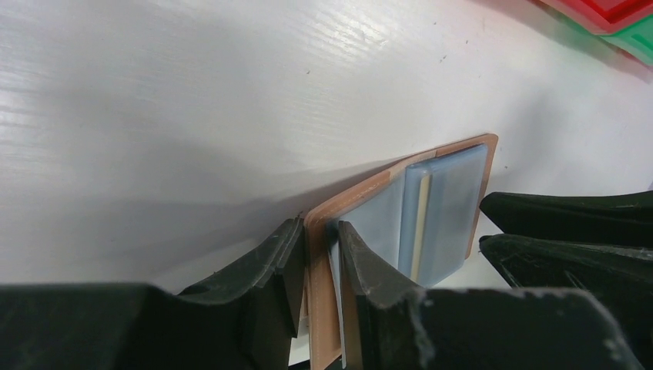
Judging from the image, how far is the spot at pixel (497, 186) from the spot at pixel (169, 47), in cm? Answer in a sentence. The actual distance between the spot at pixel (497, 186) and the spot at pixel (169, 47) is close to 24.2 cm.
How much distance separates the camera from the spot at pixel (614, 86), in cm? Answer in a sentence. Relative to the camera, the spot at pixel (614, 86) sits at a depth of 30.9 cm.
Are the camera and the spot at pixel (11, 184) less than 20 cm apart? yes
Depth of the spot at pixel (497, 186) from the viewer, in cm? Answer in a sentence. The camera's distance to the spot at pixel (497, 186) comes out to 25.9 cm.
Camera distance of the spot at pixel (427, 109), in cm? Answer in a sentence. The distance between the lens and the spot at pixel (427, 109) is 17.8 cm.
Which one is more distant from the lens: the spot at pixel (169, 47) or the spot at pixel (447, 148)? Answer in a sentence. Between the spot at pixel (447, 148) and the spot at pixel (169, 47), the one that lies farther from the camera is the spot at pixel (447, 148).
